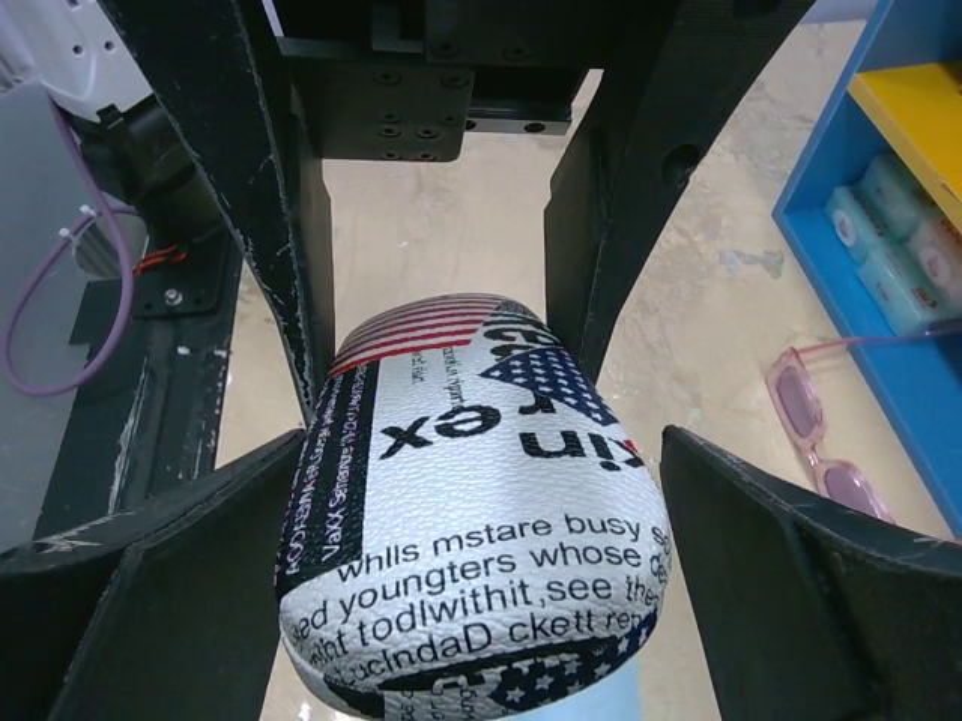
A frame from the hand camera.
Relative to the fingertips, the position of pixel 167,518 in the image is lower.
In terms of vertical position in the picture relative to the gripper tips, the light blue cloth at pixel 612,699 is further down.
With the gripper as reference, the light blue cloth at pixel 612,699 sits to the right.
